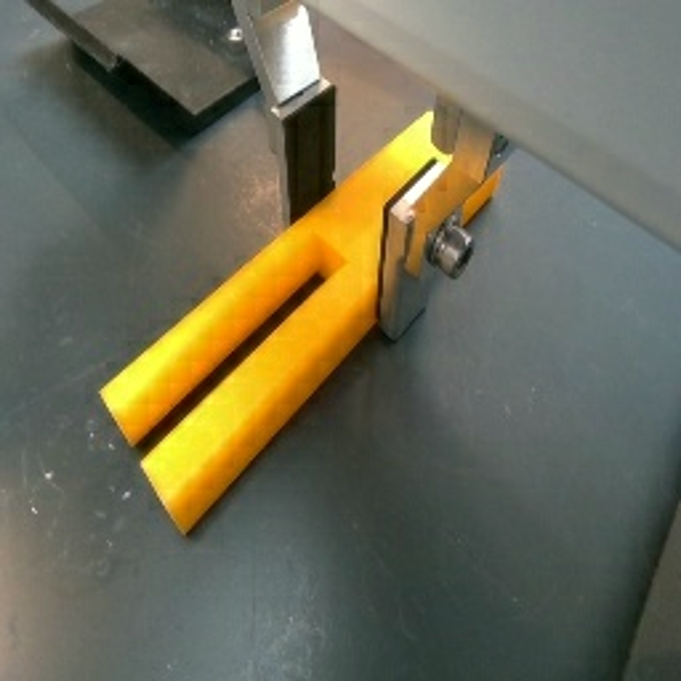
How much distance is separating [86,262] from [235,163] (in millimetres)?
68

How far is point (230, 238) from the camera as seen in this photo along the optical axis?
16.2 centimetres

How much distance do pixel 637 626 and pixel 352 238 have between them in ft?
0.361

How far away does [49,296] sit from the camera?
0.149 meters

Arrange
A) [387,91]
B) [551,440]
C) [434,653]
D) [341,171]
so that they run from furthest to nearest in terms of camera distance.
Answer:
[387,91], [341,171], [551,440], [434,653]

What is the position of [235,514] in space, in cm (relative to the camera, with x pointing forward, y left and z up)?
(11.3, 2.6, -3.6)

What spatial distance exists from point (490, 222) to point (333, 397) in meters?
0.088

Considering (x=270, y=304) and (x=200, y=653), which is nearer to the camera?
(x=200, y=653)

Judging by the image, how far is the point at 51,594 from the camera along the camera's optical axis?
0.104m

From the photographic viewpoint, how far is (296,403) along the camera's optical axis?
12.3 cm

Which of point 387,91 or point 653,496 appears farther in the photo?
point 387,91

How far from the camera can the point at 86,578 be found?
0.105 metres

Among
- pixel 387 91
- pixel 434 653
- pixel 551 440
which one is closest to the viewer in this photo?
pixel 434 653

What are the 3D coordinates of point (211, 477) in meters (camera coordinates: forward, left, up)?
(0.105, 0.031, -0.026)

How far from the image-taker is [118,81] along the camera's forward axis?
21.8 centimetres

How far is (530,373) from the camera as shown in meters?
0.133

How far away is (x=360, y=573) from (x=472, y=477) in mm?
38

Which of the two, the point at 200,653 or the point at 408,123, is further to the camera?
the point at 408,123

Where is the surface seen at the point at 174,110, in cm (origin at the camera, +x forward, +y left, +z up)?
(19.4, 7.5, 8.1)

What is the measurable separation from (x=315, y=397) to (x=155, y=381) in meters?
0.046

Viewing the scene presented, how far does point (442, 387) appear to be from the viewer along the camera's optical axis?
0.428 ft

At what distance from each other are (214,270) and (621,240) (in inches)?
6.19

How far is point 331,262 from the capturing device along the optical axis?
0.141m
